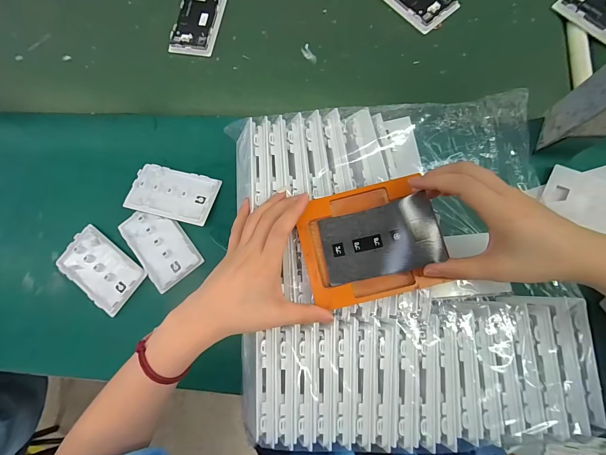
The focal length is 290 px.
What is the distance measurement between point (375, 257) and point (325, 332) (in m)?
0.087

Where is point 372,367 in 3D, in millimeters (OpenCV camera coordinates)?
(64, 130, 274)

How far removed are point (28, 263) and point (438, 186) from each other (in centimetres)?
48.1

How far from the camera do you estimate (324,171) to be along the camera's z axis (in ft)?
1.028

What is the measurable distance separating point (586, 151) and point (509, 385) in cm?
26.0

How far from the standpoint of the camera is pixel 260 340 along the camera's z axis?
0.286 metres

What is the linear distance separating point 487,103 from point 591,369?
0.260m

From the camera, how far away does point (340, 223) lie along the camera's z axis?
0.294 m

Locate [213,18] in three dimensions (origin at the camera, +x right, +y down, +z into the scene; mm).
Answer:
(-124, -289, 407)

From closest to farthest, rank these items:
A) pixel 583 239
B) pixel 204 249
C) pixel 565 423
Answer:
pixel 583 239 → pixel 565 423 → pixel 204 249

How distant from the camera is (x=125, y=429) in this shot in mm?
254

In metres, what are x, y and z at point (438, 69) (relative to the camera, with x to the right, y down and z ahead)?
(0.174, -0.202, 0.377)

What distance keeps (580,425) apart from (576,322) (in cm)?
8.4

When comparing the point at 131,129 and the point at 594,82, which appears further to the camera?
the point at 131,129

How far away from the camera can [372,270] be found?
0.921ft

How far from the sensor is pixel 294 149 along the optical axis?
31.7cm

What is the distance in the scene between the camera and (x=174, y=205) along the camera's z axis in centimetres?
35.7

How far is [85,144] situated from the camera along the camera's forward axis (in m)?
0.380

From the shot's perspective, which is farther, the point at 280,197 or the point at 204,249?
the point at 204,249

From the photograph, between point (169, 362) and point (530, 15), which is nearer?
point (169, 362)

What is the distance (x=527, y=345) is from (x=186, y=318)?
0.302 metres

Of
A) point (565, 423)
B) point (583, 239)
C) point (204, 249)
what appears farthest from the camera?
point (204, 249)

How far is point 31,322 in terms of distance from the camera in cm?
35.9
